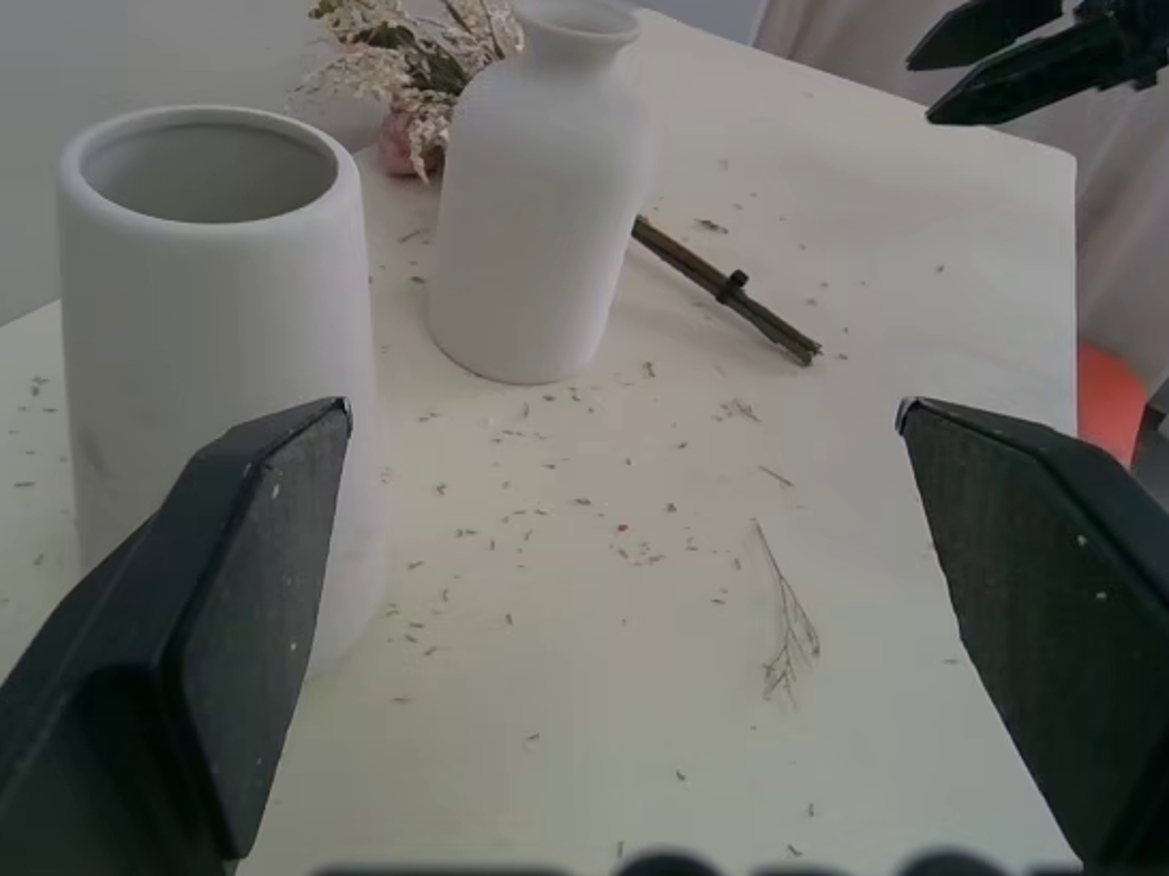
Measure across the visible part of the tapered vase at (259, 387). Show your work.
True size ≈ 6.6 cm
Endpoints: (67, 399), (373, 381)
Apparent size = sqrt((373 - 67)^2 + (399 - 381)^2) = 307 px
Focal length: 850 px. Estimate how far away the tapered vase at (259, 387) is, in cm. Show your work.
Depth = focal length * true size / apparent size = 850 * 6.6 / 307 = 18.3 cm
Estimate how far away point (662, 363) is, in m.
0.376
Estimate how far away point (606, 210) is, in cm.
31.0
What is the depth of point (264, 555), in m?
0.076
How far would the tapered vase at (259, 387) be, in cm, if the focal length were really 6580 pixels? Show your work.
Depth = focal length * true size / apparent size = 6580 * 6.6 / 307 = 141.5 cm
